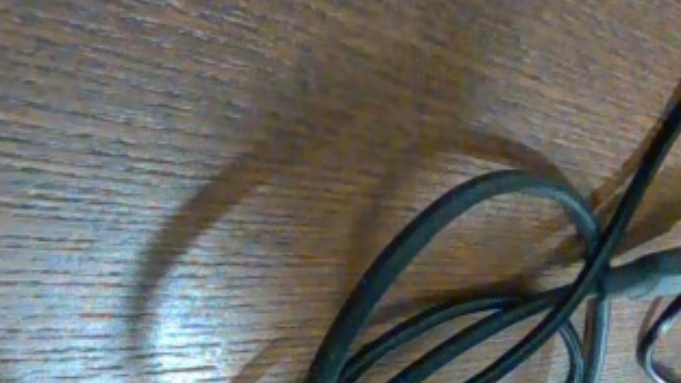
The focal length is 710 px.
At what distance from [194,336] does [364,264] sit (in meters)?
0.03

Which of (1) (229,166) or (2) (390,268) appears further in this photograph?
(2) (390,268)

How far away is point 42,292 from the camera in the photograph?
91 millimetres

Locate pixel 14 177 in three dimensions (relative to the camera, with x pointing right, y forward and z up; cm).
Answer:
(-3.7, 8.2, 0.2)

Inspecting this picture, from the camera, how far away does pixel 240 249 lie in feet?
0.34

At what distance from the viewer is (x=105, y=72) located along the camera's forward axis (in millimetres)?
82

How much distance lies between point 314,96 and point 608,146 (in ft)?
0.23

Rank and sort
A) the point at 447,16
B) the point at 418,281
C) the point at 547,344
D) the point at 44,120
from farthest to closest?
the point at 547,344 → the point at 418,281 → the point at 447,16 → the point at 44,120

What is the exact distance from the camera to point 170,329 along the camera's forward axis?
104 mm

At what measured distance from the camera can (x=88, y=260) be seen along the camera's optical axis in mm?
92

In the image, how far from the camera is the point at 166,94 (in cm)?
8.7

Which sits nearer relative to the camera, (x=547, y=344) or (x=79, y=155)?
(x=79, y=155)

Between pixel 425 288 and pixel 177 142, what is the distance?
5.8 cm

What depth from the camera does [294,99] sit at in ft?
0.31

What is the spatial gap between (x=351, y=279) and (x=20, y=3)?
6.5cm

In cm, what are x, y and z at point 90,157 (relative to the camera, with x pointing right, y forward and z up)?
(-2.9, 8.6, 0.4)

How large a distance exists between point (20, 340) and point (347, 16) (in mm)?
60

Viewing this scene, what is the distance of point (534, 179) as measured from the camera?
0.13 metres

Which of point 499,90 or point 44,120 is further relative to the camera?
point 499,90

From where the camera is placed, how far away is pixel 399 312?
13.0cm

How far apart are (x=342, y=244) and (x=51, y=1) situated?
0.06m

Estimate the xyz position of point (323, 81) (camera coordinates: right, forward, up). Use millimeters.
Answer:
(-2, 97, 15)

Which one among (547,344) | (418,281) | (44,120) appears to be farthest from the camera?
(547,344)
